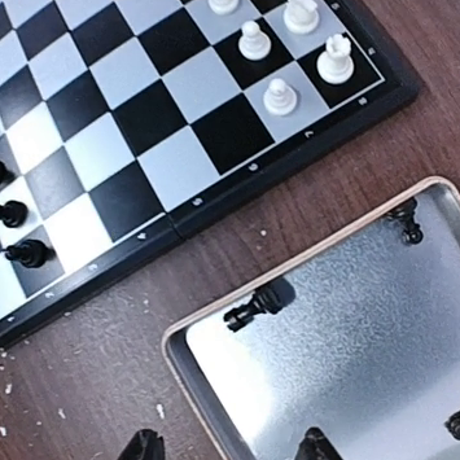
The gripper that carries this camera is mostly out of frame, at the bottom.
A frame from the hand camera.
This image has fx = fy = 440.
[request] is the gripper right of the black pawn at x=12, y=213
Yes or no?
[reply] Yes
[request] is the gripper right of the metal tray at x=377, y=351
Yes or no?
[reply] No
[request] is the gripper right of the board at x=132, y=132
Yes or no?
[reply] Yes
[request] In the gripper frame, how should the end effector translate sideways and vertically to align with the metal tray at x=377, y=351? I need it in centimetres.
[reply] Shift 7.7 centimetres right and 6.0 centimetres down.
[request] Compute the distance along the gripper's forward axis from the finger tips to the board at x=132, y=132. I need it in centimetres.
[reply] 15.9 centimetres more.
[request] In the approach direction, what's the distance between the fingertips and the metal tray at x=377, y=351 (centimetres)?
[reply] Around 9.9 centimetres forward.
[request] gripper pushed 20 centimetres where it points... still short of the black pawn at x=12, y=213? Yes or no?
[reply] No
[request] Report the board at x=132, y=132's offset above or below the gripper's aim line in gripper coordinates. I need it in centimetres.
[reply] You'd move 3.6 centimetres up.
